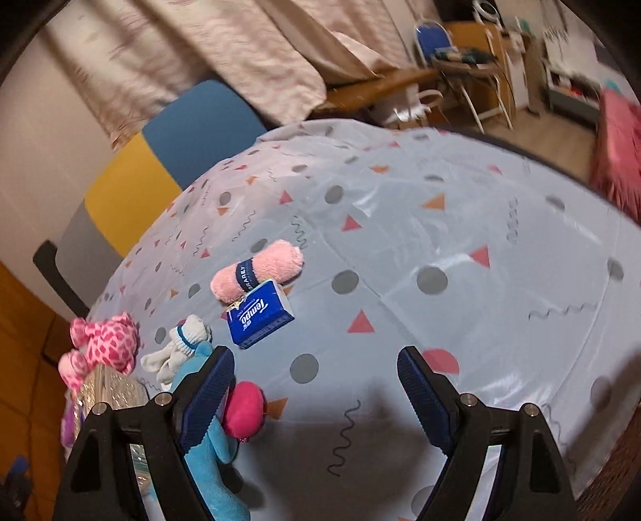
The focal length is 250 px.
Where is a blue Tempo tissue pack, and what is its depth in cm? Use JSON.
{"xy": [263, 310], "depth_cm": 25.8}
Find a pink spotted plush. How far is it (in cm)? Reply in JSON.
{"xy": [110, 340], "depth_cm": 30.6}
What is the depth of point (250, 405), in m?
0.208
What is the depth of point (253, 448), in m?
0.195
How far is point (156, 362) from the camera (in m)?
0.276
